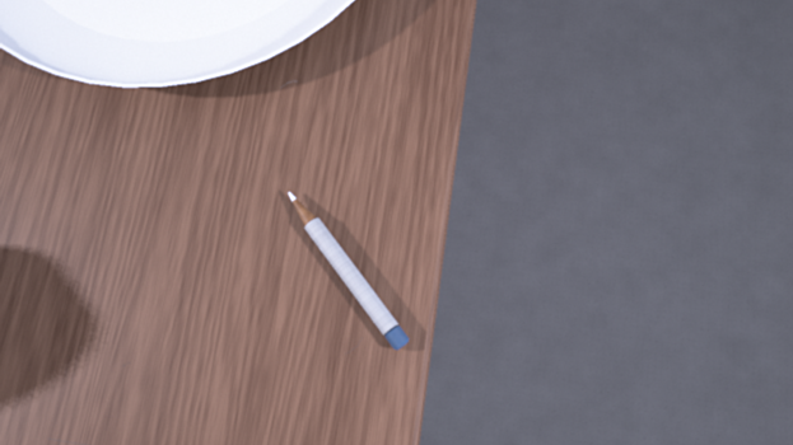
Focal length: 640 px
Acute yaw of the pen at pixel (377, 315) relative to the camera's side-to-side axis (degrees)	53
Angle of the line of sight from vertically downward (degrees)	14
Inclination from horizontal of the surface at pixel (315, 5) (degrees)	20
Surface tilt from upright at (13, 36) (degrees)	61
